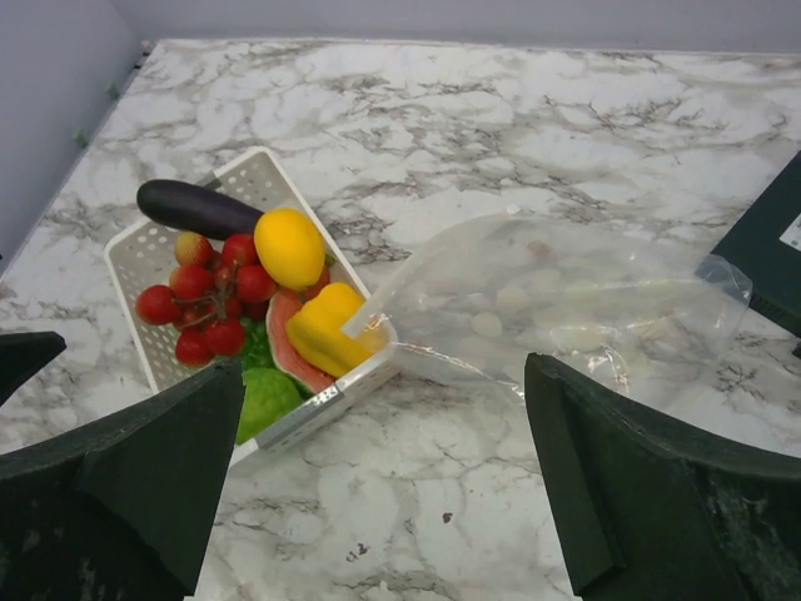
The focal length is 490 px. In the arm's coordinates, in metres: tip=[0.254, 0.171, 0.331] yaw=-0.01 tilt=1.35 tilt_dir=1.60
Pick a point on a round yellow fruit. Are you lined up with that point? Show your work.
Round yellow fruit: pixel (290, 247)
Where the gripper would land if lowered straight down: (476, 490)
Offset right in the image: about -0.147 m
Offset up in the image: about 0.209 m
Image right, in the arm's axes = (cos(yaw), sin(yaw)) = (cos(-0.01), sin(-0.01)) = (1.000, -0.010)
Image up, in the arm's axes = (-sin(yaw), cos(yaw)) = (0.010, 1.000)
Move = offset right * image right + offset up * image up = -0.147 * (1.000, -0.010) + 0.209 * (0.010, 1.000) = (-0.145, 0.210) m
Goal = tip + move = (0.254, 0.171) + (-0.145, 0.210) = (0.109, 0.381) m
Distance to move = sqrt((-0.145)^2 + 0.210^2) = 0.255 m
Lined up (within 0.02 m)? 0.255 >= 0.02, so no
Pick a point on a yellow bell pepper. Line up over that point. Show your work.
Yellow bell pepper: pixel (318, 341)
Where the gripper would land if lowered straight down: (476, 490)
Offset right in the image: about -0.124 m
Offset up in the image: about 0.122 m
Image right, in the arm's axes = (cos(yaw), sin(yaw)) = (cos(-0.01), sin(-0.01)) = (1.000, -0.010)
Image up, in the arm's axes = (-sin(yaw), cos(yaw)) = (0.010, 1.000)
Move = offset right * image right + offset up * image up = -0.124 * (1.000, -0.010) + 0.122 * (0.010, 1.000) = (-0.123, 0.123) m
Goal = tip + move = (0.254, 0.171) + (-0.123, 0.123) = (0.131, 0.294) m
Distance to move = sqrt((-0.123)^2 + 0.123^2) = 0.174 m
Lined up before the move (within 0.02 m)? 0.174 >= 0.02, so no
